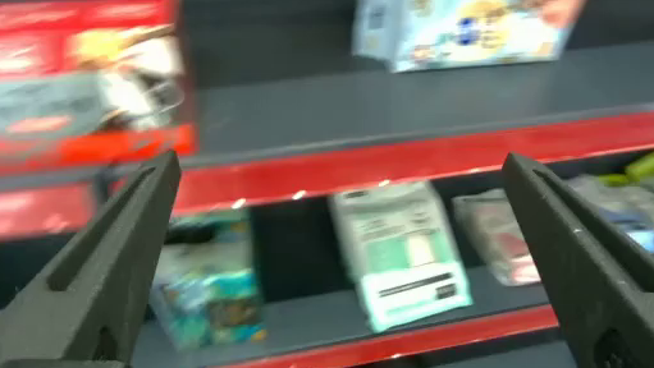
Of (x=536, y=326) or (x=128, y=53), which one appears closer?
(x=128, y=53)

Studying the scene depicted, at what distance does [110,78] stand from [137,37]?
42 mm

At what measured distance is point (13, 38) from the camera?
294mm

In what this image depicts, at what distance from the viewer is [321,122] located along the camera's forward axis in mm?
425

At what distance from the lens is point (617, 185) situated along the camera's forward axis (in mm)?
962

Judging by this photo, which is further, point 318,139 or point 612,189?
point 612,189

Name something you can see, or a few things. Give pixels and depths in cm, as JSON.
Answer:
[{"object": "red box", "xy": [44, 81], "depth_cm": 31.5}, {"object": "tissue pack", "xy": [474, 10], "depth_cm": 46.5}]

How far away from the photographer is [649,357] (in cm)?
7.5

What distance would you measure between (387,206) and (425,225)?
75mm

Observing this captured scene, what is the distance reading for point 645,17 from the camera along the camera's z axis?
2.055 feet

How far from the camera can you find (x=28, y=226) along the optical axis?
367 mm

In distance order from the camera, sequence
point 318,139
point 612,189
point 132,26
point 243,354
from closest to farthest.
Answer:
point 132,26, point 318,139, point 243,354, point 612,189

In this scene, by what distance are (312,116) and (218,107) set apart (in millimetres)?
104

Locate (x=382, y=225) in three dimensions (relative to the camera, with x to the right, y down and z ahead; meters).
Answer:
(0.093, 0.072, 0.734)

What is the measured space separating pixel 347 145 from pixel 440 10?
19.8cm

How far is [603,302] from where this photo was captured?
0.285 feet

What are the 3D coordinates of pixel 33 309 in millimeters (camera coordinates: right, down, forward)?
(-52, 22, 73)

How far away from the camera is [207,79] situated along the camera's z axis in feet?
1.631
